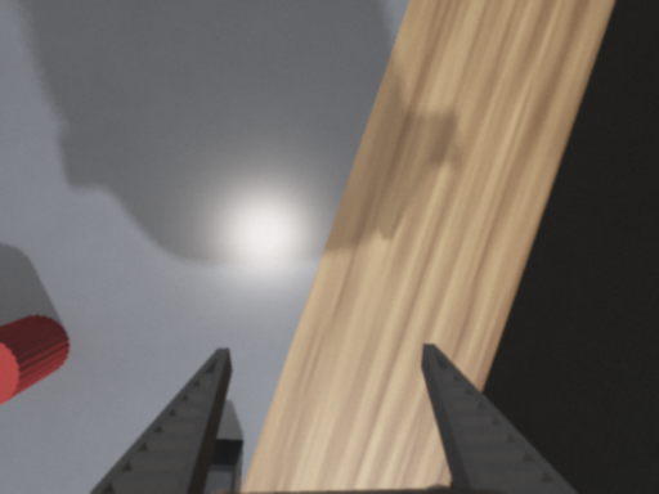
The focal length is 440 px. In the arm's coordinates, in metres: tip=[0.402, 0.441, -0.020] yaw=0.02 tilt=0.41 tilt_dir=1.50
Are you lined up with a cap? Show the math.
Cap: at (30, 353)
Spot straight below the gripper: (322, 324)
Gap right in the image ≈ -0.095 m
Gap up in the image ≈ 0.000 m
Image right, in the arm's axes = (cos(yaw), sin(yaw)) = (cos(0.02), sin(0.02)) = (1.000, 0.020)
Image up, in the arm's axes = (-sin(yaw), cos(yaw)) = (-0.020, 1.000)
Move = gap right × image right + gap up × image up = -0.095 × (1.000, 0.020) + 0.000 × (-0.020, 1.000) = (-0.095, -0.002) m
New position = tip + move = (0.402, 0.441) + (-0.095, -0.002) = (0.307, 0.439) m
Length of the move = √((-0.095)² + (-0.002)²) = 0.095 m
Lined up (within 0.02 m)? 0.095 ≥ 0.02, so no
